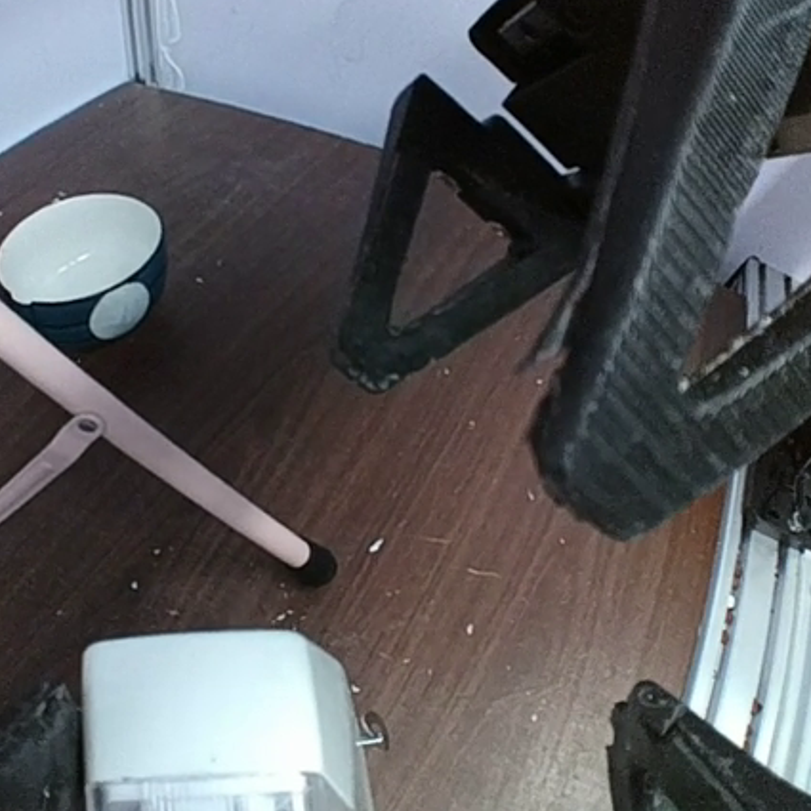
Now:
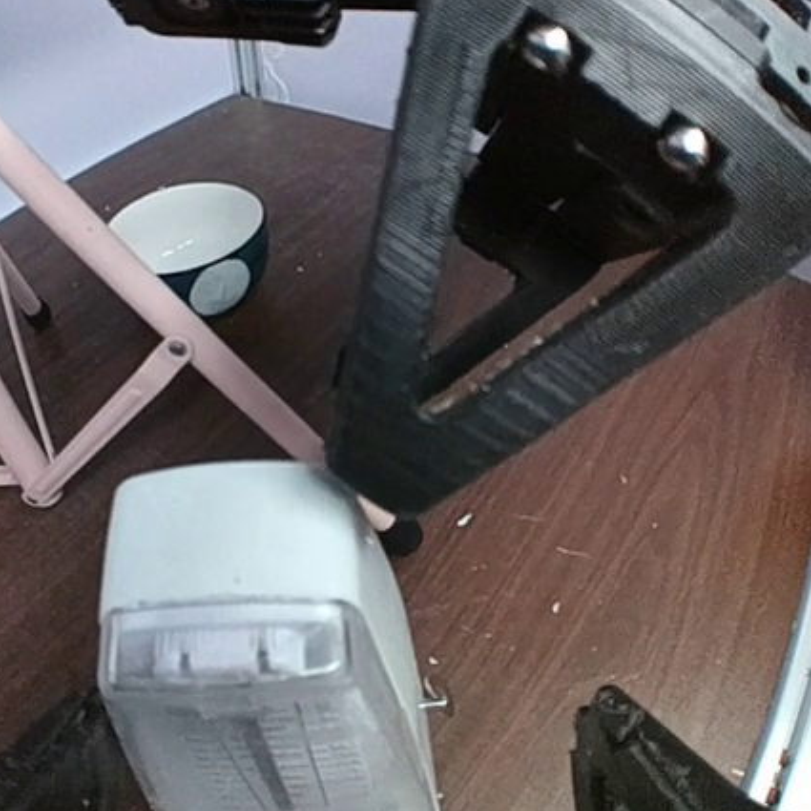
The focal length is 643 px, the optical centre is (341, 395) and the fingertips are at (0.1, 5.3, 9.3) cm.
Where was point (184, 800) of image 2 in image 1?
out of view
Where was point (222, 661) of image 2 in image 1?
out of view
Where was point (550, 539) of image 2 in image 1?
[461, 560]
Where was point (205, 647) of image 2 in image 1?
out of view
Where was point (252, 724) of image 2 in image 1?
out of view
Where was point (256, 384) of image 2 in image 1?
[170, 448]
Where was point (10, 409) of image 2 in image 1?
out of view
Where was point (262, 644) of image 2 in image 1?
[238, 810]
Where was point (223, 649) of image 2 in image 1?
out of view
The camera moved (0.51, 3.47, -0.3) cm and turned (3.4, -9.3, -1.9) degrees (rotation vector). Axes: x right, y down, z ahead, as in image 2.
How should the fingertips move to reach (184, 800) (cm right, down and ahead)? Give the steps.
Match in image 1: out of view, so can't triangulate
Depth ~ 8.9 cm
Right of the camera ~ -2.6 cm
Down from the camera ~ 6.6 cm
From the fingertips = (right, down, depth) - fingertips = (-2.6, 6.6, 8.9) - (0.1, 5.3, 9.3) = (-2.7, 1.3, -0.4) cm
Between the fingers? maybe
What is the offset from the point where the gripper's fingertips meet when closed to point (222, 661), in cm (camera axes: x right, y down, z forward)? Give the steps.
Match in image 1: out of view, so can't triangulate
Depth ~ 8.0 cm
Right of the camera ~ -1.6 cm
Down from the camera ~ 3.5 cm
From the fingertips = (right, down, depth) - fingertips = (-1.6, 3.5, 8.0) - (0.1, 5.3, 9.3) = (-1.7, -1.8, -1.3) cm
Between the fingers? no
